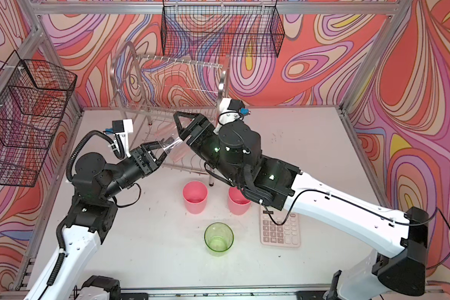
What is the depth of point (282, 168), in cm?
50.9
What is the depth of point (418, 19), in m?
0.871
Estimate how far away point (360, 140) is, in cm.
119.1
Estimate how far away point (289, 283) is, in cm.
79.6
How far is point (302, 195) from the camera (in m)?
0.449
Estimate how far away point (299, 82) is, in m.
1.177
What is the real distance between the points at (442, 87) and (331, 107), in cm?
51.1
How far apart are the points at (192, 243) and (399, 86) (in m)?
0.860
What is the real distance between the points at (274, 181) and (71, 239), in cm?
37.8
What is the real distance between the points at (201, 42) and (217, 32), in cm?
7.4
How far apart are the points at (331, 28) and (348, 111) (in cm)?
42.9
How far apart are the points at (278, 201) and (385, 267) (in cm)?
19.5
